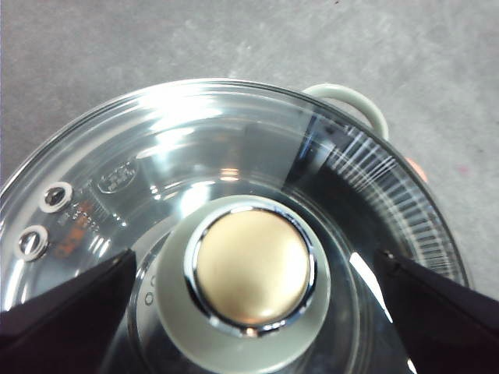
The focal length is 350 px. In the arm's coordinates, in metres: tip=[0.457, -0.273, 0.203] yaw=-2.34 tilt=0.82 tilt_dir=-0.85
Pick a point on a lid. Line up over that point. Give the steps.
Lid: at (139, 175)
Spot straight below the gripper: (254, 258)
Offset right in the picture ≈ -0.067 m
Offset up in the picture ≈ 0.071 m
Picture right, in the arm's axes = (cos(yaw), sin(yaw)) = (cos(-2.34), sin(-2.34)) = (-0.696, -0.718)
Picture up, in the arm's axes = (-sin(yaw), cos(yaw)) = (0.718, -0.696)
Move = offset right × picture right + offset up × picture up = -0.067 × (-0.696, -0.718) + 0.071 × (0.718, -0.696) = (0.098, -0.001) m
New position = tip + move = (0.457, -0.273) + (0.098, -0.001) = (0.555, -0.274) m
Distance to move = √(0.098² + (-0.001)²) = 0.098 m
Lined up already (within 0.02 m)? 0.098 ≥ 0.02, so no
